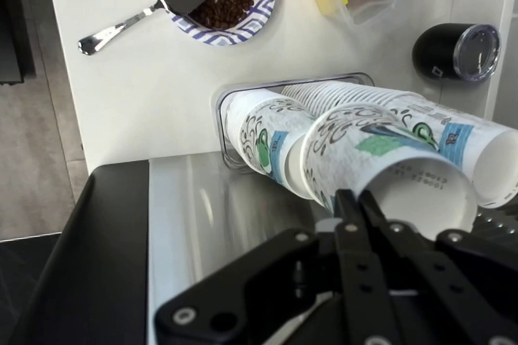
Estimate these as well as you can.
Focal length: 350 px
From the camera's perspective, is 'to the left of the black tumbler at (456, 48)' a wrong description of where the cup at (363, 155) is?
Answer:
No
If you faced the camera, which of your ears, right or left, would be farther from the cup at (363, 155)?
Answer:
Right
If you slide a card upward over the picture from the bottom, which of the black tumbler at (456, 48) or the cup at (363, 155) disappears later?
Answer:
The black tumbler
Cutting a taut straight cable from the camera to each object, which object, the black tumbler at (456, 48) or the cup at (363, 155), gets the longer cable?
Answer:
The black tumbler
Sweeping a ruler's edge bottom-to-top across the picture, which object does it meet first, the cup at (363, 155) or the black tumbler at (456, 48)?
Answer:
The cup
